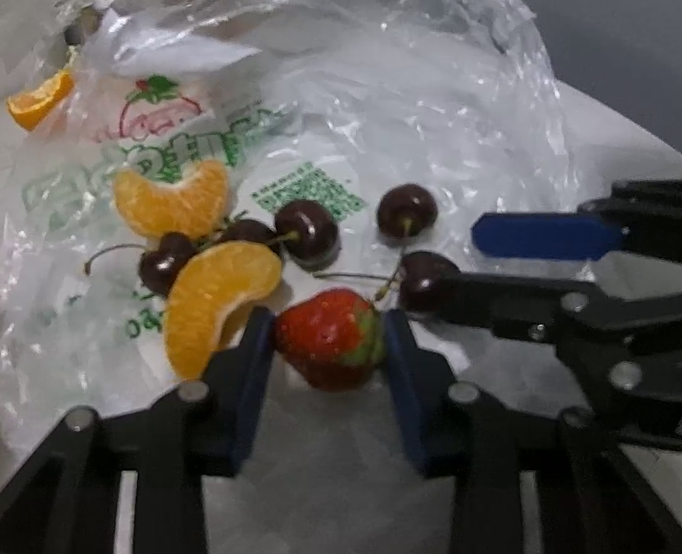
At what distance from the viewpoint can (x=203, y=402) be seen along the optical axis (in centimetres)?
7.7

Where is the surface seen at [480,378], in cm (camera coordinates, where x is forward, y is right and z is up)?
(13.4, 5.2, -3.9)

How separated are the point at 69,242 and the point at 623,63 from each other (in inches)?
22.56

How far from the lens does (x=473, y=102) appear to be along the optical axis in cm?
19.0

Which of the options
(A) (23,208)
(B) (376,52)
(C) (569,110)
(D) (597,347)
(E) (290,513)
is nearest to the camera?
(D) (597,347)

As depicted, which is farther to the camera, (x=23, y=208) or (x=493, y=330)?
(x=23, y=208)

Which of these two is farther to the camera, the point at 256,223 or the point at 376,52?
the point at 376,52

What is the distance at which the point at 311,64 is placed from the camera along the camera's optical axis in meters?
0.204

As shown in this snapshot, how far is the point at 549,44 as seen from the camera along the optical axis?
40.1 cm

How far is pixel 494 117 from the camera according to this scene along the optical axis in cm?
18.3

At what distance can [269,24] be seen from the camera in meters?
0.171

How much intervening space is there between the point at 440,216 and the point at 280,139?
0.375 feet

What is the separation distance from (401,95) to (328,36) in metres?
0.055

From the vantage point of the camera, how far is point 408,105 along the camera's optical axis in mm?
207

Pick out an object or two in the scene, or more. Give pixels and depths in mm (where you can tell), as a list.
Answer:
- red strawberry [328,340]: 104 mm
- clear plastic bag [391,100]

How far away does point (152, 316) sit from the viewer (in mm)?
153

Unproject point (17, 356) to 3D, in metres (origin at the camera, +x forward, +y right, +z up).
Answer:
(0.124, -0.141, -0.042)

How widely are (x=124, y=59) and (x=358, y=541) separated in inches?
8.68
